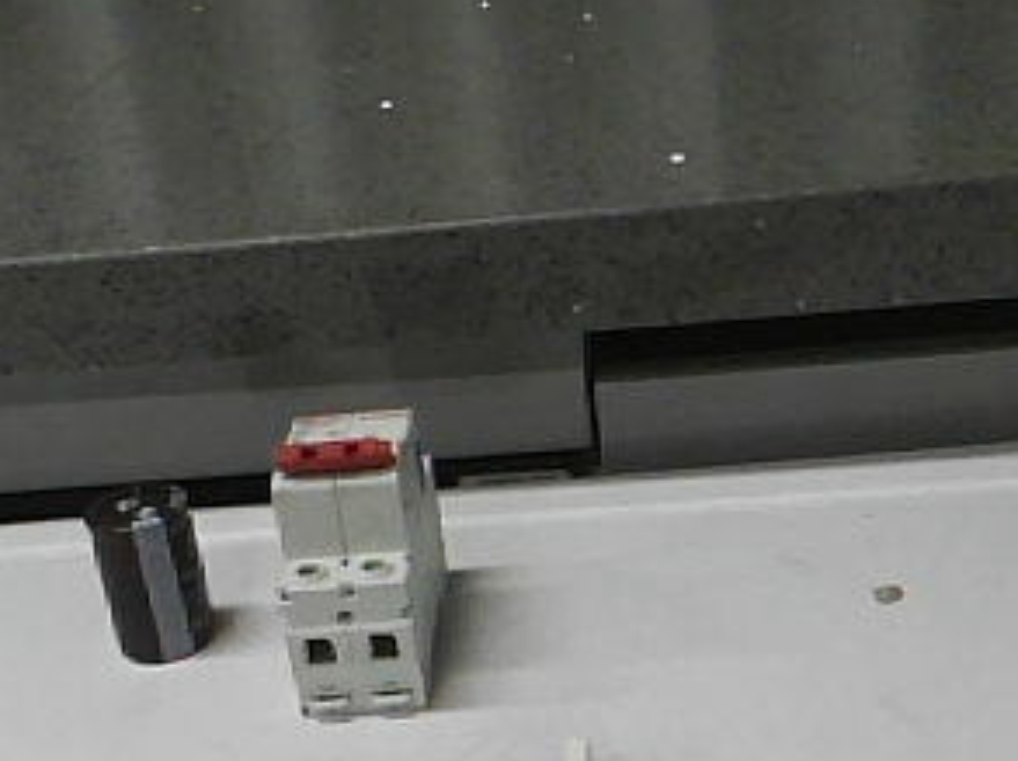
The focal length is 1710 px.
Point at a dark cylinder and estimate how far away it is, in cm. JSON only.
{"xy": [137, 526], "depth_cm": 48.7}
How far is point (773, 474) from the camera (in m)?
0.563
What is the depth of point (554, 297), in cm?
53.5
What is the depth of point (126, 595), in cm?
49.7
